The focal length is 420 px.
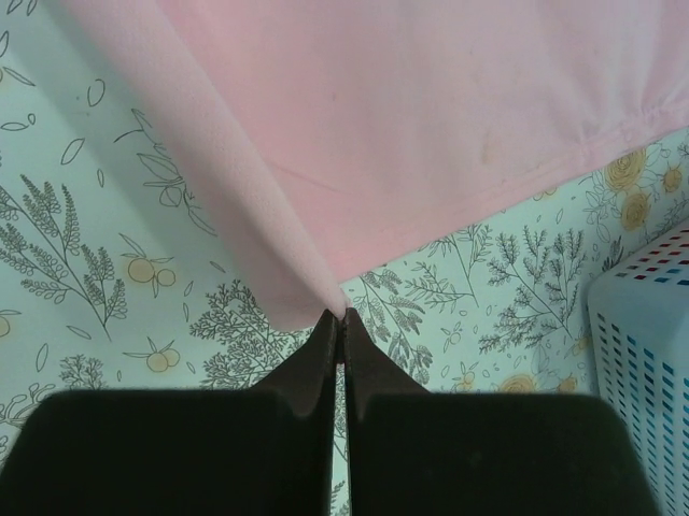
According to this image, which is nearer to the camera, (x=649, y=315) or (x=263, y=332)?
(x=263, y=332)

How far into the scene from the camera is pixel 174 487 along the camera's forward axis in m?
0.03

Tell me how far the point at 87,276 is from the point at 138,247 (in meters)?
0.02

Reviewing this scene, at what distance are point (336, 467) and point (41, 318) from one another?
0.16 meters

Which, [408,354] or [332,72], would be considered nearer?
[332,72]

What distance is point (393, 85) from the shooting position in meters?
0.20

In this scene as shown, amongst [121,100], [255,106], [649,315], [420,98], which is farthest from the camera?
[649,315]

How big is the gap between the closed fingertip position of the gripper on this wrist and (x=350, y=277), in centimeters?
8.1

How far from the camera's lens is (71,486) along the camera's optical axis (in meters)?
0.03

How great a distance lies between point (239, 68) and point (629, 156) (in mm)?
257

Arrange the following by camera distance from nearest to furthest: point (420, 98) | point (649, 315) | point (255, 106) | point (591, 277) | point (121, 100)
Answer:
1. point (121, 100)
2. point (255, 106)
3. point (420, 98)
4. point (649, 315)
5. point (591, 277)

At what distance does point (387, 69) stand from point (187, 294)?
143 mm

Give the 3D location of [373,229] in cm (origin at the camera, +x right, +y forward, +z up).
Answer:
(1.5, 22.5, 1.8)

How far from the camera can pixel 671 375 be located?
23.5 cm

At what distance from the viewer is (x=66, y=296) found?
7.08 inches

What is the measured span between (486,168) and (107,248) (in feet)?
0.65

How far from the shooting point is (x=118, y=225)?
0.18m

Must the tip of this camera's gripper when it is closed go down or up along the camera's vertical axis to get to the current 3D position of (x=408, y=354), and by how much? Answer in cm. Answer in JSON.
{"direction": "down", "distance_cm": 3.7}

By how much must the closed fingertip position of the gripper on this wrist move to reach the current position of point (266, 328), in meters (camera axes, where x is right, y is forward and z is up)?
(-0.039, 0.071, -0.015)

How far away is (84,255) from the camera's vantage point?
178 mm

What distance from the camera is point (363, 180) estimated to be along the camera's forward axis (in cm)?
21.5

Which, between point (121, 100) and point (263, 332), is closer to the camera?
point (121, 100)

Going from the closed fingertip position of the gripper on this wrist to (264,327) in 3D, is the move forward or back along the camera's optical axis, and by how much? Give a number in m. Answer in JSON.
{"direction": "forward", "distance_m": 0.070}

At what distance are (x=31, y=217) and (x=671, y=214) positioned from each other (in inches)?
15.78

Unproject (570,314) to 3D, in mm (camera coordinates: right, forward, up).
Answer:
(165, 308, -38)

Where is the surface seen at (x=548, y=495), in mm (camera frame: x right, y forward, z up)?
(14, 29, -16)

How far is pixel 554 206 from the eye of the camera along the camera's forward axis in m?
0.27
